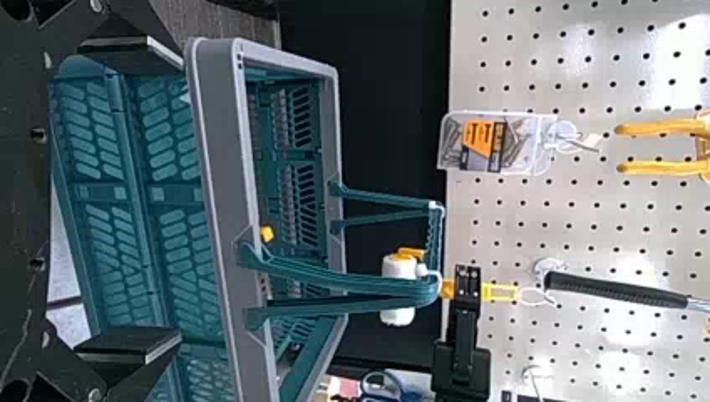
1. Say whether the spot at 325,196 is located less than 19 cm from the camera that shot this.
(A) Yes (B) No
(B) No
